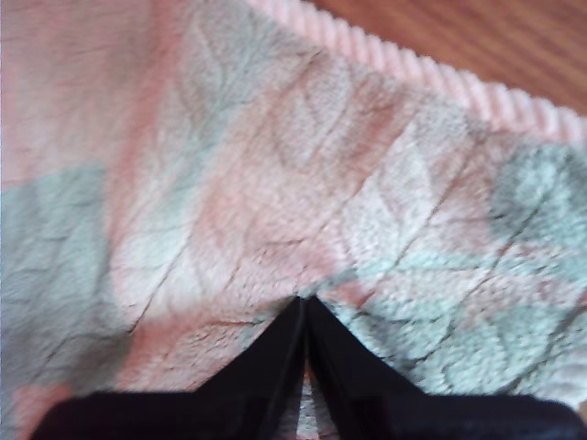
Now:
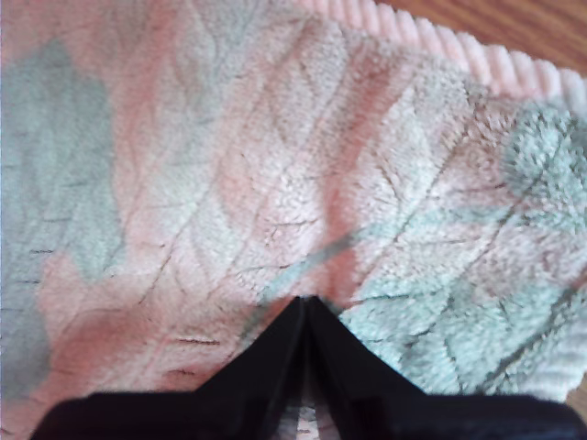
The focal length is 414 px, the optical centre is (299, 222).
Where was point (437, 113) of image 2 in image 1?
[439, 146]
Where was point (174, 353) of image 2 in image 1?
[161, 377]
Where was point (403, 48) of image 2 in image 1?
[407, 85]
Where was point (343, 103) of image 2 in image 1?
[345, 132]
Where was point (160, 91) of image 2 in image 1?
[167, 113]
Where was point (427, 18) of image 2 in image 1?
[431, 56]
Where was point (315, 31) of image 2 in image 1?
[322, 64]
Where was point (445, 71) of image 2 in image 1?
[447, 107]
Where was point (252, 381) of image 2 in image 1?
on the gripper
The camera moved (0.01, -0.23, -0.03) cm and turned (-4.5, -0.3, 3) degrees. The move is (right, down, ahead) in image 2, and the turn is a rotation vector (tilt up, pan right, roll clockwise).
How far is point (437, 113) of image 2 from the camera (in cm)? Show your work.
Match in image 1: (439, 146)
Lens distortion: small
Without the rotation = (439, 146) rotated by (4.5, 0.3, -3) degrees = (439, 104)
Shift in y = 104 - 113 = -9 px, too small to triangulate
Estimated depth ≈ 11.5 cm
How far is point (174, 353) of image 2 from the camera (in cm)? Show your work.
Match in image 1: (161, 377)
Lens distortion: small
Without the rotation = (161, 377) rotated by (4.5, 0.3, -3) degrees = (174, 347)
Shift in y = 347 - 353 = -6 px, too small to triangulate
Estimated depth ≈ 14.9 cm
